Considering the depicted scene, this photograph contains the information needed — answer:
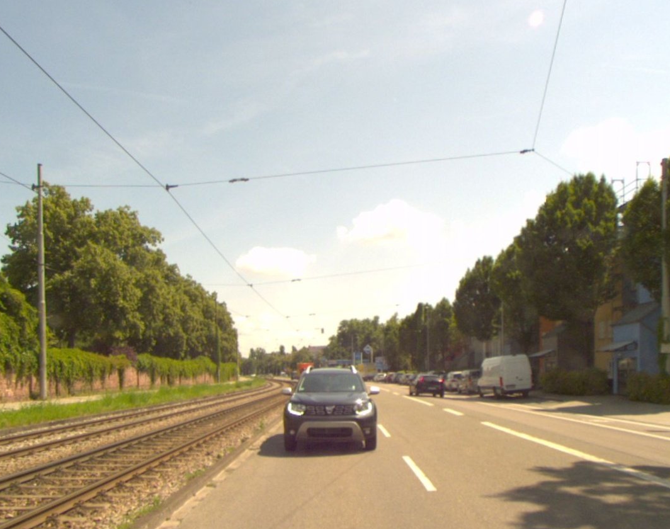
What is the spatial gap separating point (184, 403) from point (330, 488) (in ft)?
78.5

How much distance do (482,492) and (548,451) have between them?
13.4 feet

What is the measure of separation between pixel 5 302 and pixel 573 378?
30.2m

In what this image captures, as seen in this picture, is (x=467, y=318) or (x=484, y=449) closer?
(x=484, y=449)

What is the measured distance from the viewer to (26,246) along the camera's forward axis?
5053 cm

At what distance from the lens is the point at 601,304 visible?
3393cm

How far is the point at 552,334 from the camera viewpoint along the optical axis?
40.6m

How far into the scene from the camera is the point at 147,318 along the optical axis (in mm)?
46769

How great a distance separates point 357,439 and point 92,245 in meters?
37.6

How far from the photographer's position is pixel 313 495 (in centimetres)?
724

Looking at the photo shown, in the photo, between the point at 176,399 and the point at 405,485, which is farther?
the point at 176,399

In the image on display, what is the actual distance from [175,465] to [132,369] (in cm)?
3506

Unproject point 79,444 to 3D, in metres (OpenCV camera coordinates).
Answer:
(-6.09, 4.29, 13.15)

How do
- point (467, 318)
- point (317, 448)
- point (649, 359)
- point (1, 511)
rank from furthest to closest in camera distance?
point (467, 318)
point (649, 359)
point (317, 448)
point (1, 511)

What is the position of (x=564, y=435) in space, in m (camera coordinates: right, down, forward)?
(5.64, 4.19, 13.51)

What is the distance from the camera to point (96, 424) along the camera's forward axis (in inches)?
688

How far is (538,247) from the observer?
3580cm

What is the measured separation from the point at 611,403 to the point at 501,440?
1647 cm

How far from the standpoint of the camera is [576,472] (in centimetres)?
859

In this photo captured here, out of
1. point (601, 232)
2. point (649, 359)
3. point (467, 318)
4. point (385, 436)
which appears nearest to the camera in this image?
point (385, 436)

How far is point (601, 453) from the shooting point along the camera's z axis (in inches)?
418

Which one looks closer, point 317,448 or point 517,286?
point 317,448

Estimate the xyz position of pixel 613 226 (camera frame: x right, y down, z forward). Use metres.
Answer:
(16.08, -1.96, 33.96)
